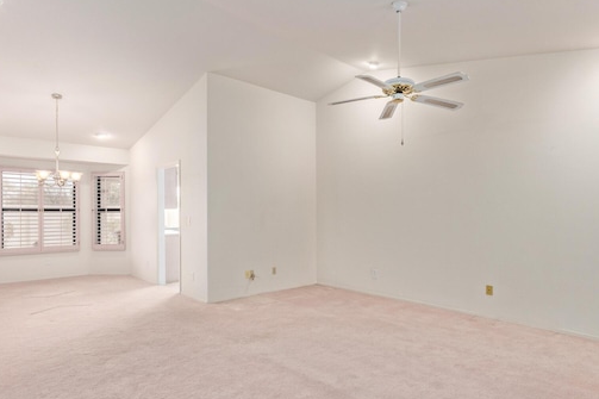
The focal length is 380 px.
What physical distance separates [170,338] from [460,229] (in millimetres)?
3747

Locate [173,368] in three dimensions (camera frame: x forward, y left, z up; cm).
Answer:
(313, 107, -143)

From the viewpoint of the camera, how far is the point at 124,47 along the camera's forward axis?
4.33 metres

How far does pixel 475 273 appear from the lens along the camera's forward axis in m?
4.85

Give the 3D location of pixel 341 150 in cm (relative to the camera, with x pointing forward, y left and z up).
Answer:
(639, -68, 79)

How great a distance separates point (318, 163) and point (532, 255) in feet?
11.6

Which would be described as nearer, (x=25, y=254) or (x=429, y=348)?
(x=429, y=348)

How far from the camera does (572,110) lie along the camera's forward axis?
424 cm

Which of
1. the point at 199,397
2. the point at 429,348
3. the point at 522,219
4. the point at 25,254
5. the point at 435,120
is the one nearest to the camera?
the point at 199,397

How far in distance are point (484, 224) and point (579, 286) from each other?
3.77 ft

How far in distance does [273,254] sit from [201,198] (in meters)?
1.48

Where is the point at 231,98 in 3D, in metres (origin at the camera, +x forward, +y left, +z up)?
(5.63, 1.00, 1.46)

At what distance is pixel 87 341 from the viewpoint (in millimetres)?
3770

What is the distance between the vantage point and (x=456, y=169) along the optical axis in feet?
16.6

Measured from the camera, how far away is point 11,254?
6.88 m

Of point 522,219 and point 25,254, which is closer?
point 522,219

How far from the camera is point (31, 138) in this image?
22.2ft

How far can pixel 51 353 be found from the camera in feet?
11.3

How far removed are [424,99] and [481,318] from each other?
111 inches

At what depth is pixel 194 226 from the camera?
5.57m

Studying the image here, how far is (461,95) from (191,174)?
3.86m

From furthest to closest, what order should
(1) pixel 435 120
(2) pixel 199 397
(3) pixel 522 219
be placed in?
(1) pixel 435 120, (3) pixel 522 219, (2) pixel 199 397

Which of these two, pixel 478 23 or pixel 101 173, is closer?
pixel 478 23
